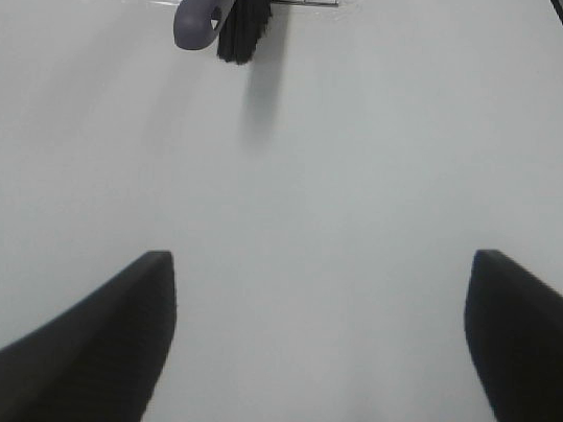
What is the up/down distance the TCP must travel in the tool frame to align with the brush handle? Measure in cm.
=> 3.4cm up.
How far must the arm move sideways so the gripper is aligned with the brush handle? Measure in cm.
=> 7.5cm to the left.
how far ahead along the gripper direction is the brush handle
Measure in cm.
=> 26.3cm.
